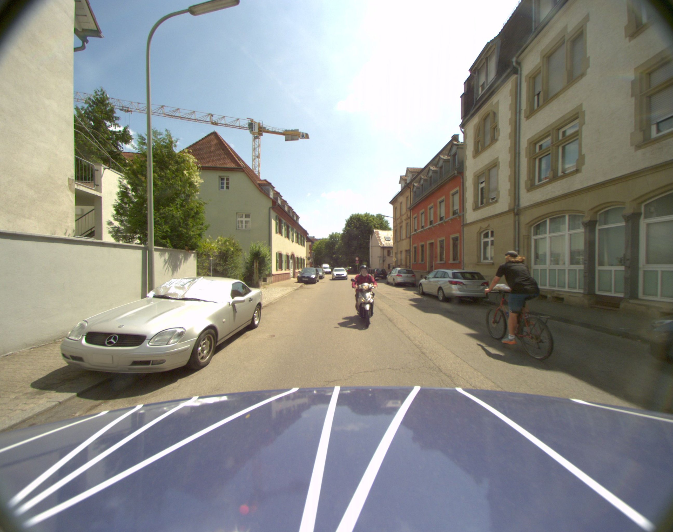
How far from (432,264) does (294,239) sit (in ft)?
52.6

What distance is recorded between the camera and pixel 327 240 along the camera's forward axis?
76732mm

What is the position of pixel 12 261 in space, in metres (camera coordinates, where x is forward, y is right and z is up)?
(3.82, -5.27, 0.12)

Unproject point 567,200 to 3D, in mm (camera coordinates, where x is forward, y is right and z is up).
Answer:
(8791, 8532, 2534)

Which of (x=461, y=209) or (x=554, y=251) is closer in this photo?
(x=554, y=251)

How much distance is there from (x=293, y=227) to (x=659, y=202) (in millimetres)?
26878

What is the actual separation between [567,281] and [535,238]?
256cm

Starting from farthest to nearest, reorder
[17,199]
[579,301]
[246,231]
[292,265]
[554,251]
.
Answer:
[292,265] → [246,231] → [554,251] → [579,301] → [17,199]

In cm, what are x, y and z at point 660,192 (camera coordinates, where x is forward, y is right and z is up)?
(632, 863, 203)

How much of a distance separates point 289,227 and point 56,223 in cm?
2018

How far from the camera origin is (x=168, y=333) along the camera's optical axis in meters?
3.37

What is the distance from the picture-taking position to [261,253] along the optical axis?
1646 centimetres

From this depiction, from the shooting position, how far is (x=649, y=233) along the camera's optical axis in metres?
6.82

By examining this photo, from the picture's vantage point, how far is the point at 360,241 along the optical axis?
53637mm

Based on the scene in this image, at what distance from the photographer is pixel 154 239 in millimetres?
7001

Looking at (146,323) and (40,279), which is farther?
(40,279)

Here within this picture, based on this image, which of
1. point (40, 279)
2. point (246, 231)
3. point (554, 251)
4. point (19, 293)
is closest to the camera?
point (19, 293)

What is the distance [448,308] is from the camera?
9.71 meters

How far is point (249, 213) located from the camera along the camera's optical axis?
65.7 ft

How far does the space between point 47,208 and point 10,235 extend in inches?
47.5

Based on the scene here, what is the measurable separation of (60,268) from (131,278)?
1611 millimetres

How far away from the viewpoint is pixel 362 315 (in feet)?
21.4

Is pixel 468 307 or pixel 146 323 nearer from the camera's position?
pixel 146 323
